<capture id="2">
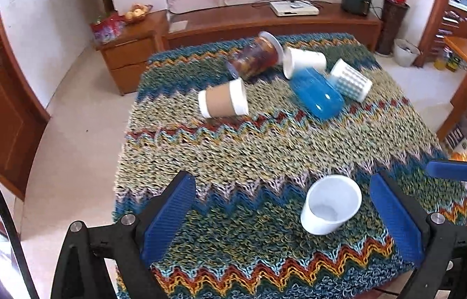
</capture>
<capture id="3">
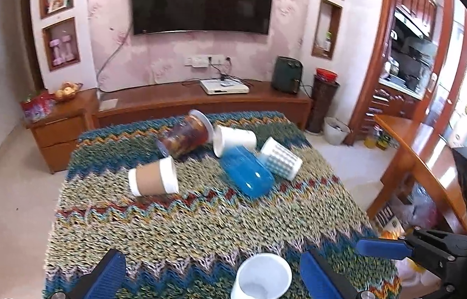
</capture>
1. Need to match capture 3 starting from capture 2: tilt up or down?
Up.
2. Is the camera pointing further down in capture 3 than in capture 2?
No.
